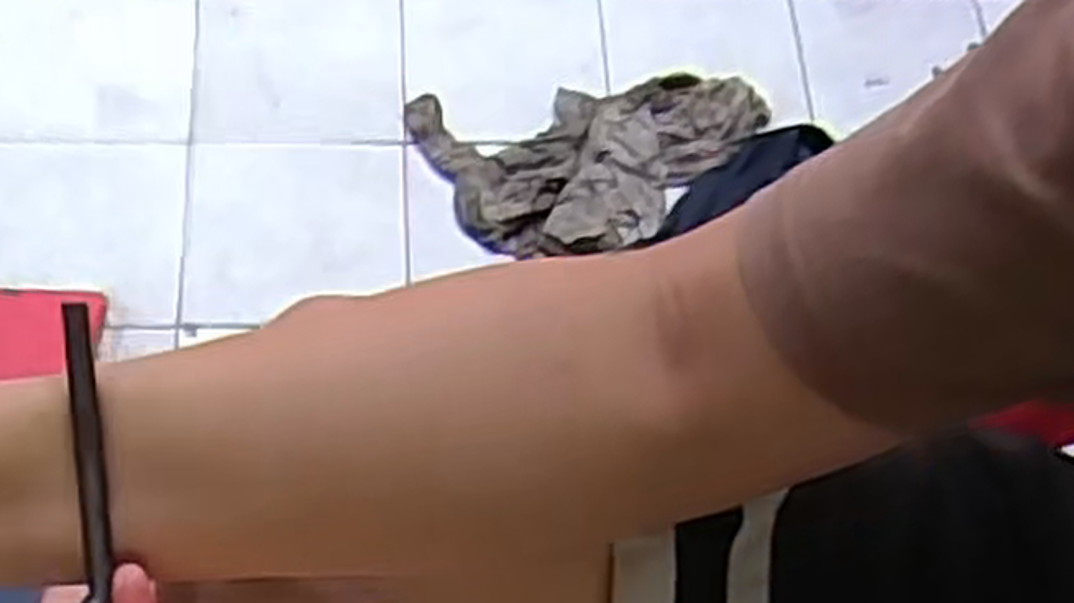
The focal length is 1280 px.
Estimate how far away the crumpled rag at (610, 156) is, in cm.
117.8
